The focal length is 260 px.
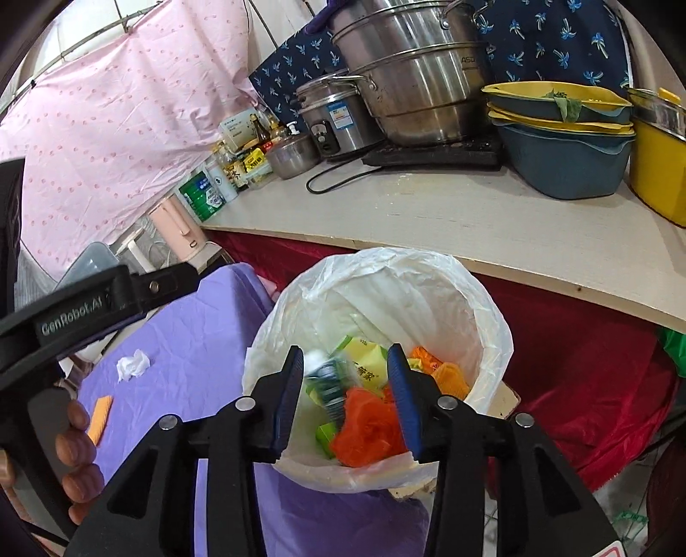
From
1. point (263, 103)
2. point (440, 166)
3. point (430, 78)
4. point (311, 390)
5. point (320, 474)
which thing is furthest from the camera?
point (263, 103)

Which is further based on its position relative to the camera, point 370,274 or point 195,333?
point 195,333

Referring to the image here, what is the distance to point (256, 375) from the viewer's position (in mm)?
264

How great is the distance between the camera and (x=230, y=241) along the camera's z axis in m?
0.976

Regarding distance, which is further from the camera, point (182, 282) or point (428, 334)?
point (428, 334)

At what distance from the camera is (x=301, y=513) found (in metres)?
0.181

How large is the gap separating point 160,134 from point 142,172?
17.8 cm

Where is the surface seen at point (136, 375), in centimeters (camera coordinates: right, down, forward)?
(-41.7, 17.6, 39.0)

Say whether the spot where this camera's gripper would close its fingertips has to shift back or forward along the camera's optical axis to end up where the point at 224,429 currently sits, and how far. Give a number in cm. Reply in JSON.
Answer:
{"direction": "back", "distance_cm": 6.6}

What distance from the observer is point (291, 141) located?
2.401 ft

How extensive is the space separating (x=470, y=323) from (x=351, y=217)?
253 mm

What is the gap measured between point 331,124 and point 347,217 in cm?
37.4

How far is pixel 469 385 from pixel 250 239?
2.668 feet

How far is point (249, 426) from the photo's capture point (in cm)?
7.1

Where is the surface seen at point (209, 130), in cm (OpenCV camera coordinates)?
(-62.7, -73.5, 95.9)

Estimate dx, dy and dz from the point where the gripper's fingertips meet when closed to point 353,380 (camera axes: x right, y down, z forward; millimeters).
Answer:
(7, 50, 110)

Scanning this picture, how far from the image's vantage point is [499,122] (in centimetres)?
25.2

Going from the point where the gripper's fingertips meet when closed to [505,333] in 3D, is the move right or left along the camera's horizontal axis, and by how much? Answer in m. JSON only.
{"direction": "right", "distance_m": 0.126}

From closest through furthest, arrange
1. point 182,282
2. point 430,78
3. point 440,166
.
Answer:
point 182,282 → point 430,78 → point 440,166

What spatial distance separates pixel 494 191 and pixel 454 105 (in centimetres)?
16.4

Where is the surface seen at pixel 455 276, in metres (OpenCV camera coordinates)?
(0.104, -0.011, 0.235)

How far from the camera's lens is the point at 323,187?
578mm

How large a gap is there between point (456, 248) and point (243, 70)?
133.4 centimetres

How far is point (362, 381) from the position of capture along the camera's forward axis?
0.778ft

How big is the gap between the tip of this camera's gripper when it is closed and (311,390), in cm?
14.4

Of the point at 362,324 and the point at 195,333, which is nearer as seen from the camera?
the point at 362,324

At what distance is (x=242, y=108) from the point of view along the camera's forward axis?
1.013m
